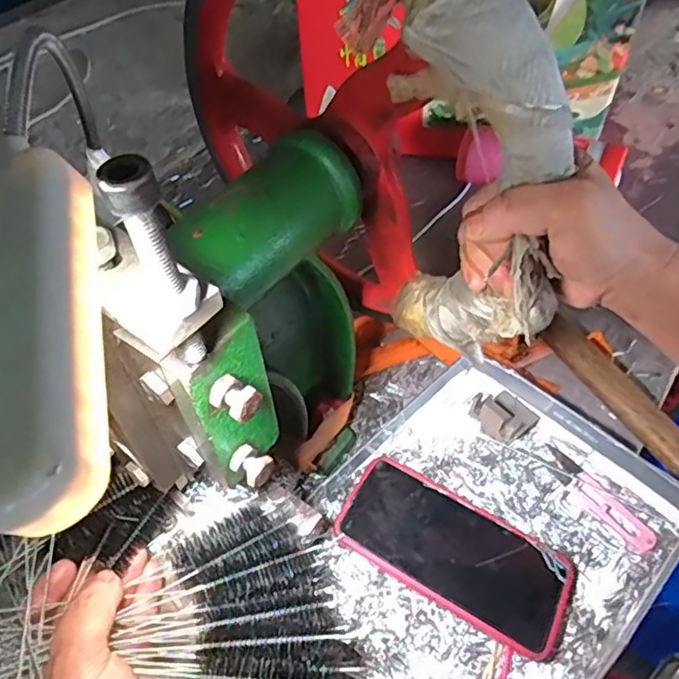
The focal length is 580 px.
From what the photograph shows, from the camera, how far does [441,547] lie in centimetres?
41.0

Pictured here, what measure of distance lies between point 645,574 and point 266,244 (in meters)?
0.359

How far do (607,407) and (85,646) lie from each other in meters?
0.423

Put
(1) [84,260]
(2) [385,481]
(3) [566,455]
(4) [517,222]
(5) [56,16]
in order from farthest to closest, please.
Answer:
(5) [56,16] > (3) [566,455] > (2) [385,481] > (4) [517,222] > (1) [84,260]

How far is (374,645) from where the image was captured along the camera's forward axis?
383mm

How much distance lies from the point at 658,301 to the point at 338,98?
0.203 meters

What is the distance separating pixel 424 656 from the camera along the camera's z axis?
15.14 inches

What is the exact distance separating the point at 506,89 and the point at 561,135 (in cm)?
3.4

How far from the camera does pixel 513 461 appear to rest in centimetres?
47.0

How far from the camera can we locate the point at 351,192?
32.3cm

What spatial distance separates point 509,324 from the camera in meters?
0.310

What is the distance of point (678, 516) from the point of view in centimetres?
43.7

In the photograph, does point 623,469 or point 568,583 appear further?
point 623,469

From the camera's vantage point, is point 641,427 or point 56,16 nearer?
point 641,427

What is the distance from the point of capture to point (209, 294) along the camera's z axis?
19.5 cm

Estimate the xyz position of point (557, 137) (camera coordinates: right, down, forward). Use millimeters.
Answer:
(98, -91, 266)

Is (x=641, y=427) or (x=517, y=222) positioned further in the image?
(x=641, y=427)

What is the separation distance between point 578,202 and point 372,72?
4.99 inches

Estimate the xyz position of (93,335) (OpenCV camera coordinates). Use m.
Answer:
(-0.052, -0.001, 0.122)

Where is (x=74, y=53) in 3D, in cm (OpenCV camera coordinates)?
(-42.1, -45.4, 92.8)

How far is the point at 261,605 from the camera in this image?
0.309 m

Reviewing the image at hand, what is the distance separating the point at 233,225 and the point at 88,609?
20.2 centimetres

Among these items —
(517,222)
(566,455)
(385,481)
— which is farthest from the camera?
(566,455)
